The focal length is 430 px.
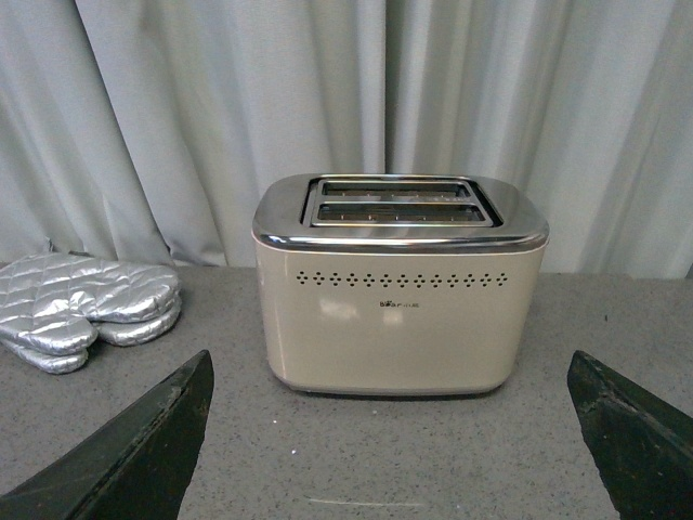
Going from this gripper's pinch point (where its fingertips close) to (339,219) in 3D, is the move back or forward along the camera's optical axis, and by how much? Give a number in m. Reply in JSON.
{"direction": "forward", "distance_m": 0.268}

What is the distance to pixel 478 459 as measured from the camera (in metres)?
0.369

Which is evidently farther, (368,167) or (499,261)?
(368,167)

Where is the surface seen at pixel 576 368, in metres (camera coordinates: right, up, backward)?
(0.052, -0.023, -0.097)

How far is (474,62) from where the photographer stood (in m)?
0.536

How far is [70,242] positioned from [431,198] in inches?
21.38

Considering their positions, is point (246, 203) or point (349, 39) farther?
point (246, 203)

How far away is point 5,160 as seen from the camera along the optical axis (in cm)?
56.2

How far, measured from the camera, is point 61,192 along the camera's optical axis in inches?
23.15

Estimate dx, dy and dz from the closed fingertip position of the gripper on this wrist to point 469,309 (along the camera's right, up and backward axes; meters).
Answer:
(0.094, -0.014, -0.258)

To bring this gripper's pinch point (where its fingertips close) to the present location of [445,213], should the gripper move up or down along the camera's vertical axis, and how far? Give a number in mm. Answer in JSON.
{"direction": "up", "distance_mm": 68}

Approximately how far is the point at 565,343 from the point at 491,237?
0.802 ft

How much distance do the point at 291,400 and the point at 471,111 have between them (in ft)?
1.379

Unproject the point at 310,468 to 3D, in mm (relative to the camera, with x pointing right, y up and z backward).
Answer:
(-31, -172, -362)

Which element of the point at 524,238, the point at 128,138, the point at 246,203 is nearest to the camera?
the point at 524,238

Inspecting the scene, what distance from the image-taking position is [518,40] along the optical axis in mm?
476

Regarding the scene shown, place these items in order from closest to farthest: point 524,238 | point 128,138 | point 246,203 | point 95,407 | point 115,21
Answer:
point 524,238
point 95,407
point 115,21
point 128,138
point 246,203

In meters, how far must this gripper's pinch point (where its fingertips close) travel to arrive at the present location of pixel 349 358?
0.294

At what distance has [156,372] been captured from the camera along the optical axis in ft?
1.504

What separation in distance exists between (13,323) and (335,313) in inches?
14.75

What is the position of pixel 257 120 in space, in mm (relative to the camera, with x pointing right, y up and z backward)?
(-109, 175, -521)

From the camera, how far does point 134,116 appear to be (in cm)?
51.0

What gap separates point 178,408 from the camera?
0.081 m

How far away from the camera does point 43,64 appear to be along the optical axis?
19.34 inches

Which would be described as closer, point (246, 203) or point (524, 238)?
point (524, 238)

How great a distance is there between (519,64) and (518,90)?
2.9cm

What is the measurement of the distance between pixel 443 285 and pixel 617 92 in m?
0.362
